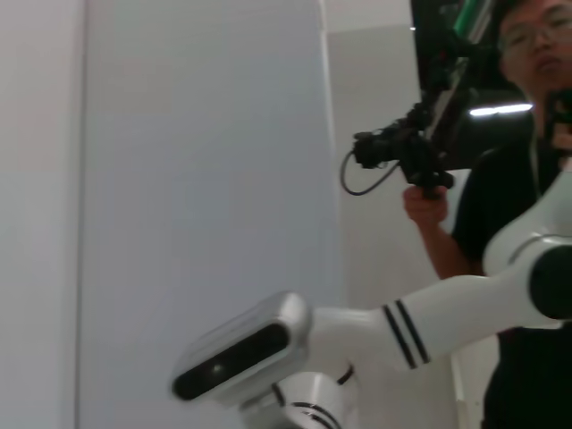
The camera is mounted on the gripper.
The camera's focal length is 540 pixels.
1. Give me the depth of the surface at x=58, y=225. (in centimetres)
Roughly 78.4 cm from the viewpoint.
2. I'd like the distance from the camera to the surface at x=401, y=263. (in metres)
Depth: 1.616 m.
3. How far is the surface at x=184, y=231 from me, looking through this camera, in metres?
Approximately 0.815 m.
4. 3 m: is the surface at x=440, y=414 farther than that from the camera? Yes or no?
No
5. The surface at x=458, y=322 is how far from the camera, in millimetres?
Approximately 548 mm.
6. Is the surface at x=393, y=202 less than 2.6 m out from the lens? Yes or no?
Yes
